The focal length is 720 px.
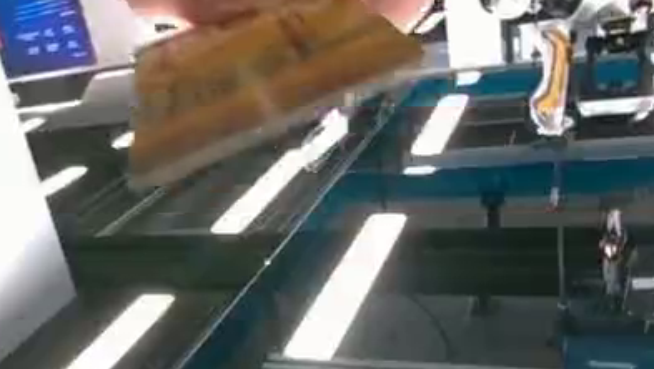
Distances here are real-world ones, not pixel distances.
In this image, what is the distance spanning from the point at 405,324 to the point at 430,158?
1.356 metres

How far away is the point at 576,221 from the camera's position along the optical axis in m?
3.940

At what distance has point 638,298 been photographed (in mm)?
2103

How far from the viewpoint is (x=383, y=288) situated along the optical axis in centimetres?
373.6

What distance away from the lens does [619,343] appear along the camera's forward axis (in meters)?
2.107

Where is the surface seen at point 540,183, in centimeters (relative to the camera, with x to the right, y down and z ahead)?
(116.5, 1.0, 424.6)

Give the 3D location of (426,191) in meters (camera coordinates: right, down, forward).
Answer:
(0.583, 0.057, 4.496)

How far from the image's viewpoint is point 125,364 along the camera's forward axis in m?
3.099

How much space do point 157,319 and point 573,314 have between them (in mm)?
1971

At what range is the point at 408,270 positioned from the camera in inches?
146.82

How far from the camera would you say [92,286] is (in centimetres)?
398.6

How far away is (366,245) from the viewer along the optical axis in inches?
142.63

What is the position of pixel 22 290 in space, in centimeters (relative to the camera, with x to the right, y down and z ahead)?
(-156.5, 53.5, 349.9)

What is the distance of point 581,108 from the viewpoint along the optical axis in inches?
78.72

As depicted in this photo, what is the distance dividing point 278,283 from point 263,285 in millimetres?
195
